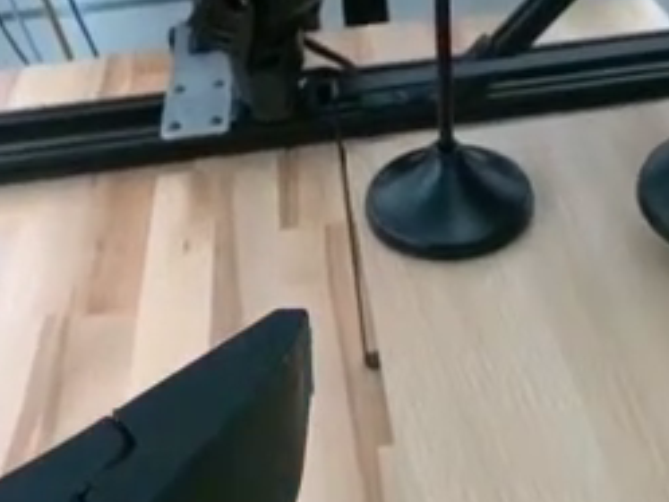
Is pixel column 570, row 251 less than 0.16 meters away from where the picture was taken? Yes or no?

no

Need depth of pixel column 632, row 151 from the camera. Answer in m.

0.386

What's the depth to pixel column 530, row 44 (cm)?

65.4

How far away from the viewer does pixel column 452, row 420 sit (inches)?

11.3

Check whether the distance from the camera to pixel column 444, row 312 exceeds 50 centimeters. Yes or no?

no

